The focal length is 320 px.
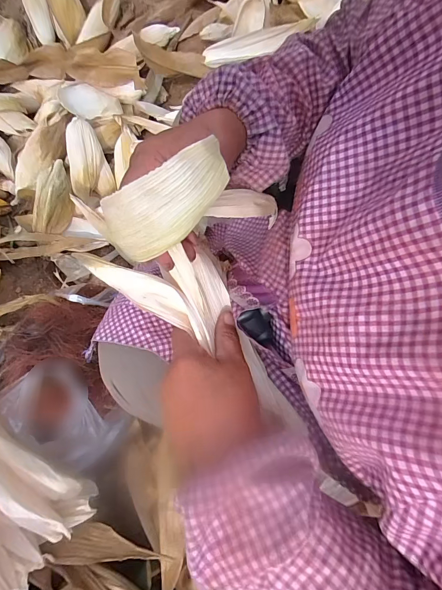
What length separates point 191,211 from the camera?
0.15 m

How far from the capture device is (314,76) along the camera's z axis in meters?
0.27

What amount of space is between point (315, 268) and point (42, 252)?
0.72 metres

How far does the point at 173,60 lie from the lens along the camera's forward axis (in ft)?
2.35

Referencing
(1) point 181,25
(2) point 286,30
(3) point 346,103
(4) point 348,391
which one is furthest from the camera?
(1) point 181,25

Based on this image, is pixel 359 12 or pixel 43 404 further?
pixel 43 404

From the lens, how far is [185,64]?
28.27 inches

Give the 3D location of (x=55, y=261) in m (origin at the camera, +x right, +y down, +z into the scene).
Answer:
(-0.412, -0.085, 0.746)

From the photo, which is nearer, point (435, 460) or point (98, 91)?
point (435, 460)

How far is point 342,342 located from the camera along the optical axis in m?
0.22

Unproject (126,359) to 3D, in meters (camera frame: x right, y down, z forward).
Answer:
(-0.107, 0.070, 0.353)

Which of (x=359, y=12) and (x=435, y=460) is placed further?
(x=359, y=12)

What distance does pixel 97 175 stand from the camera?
0.79 m

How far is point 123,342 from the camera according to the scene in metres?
0.33

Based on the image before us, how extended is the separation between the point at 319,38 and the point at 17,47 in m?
1.05

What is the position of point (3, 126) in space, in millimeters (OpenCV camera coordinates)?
(-613, -474, 797)

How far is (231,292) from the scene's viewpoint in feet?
1.05

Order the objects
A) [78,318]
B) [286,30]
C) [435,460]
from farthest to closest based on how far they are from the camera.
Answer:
[286,30]
[78,318]
[435,460]

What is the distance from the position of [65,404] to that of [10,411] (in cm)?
7.5

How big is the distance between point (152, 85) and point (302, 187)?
73.8cm

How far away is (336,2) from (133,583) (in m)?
1.16

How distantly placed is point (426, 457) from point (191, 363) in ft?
0.50

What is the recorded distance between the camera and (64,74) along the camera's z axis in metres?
0.80
